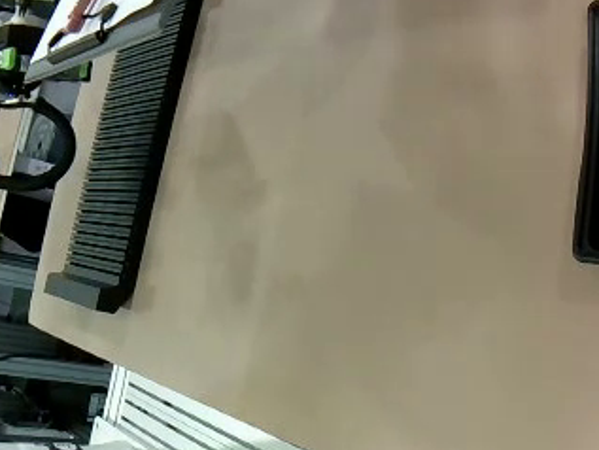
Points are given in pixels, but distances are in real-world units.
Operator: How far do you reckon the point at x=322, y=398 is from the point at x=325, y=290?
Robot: Around 3.8 in.
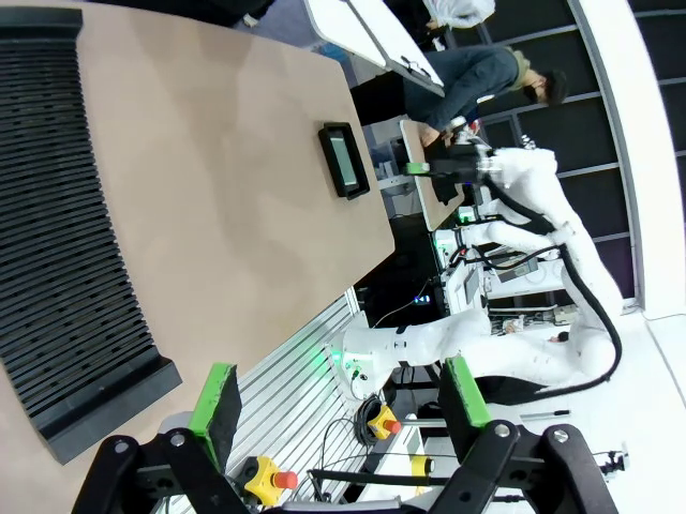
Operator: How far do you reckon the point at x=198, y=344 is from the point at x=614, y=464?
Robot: Around 28.2 in.
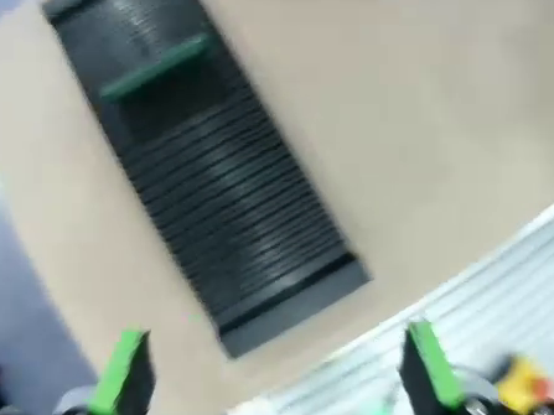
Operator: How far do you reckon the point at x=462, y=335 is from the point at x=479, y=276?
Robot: Around 3.9 in.
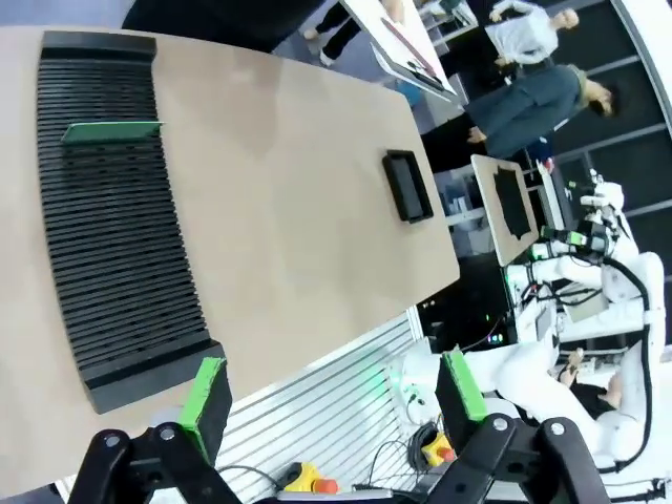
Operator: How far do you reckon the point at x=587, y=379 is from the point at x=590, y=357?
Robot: Around 19.6 in.
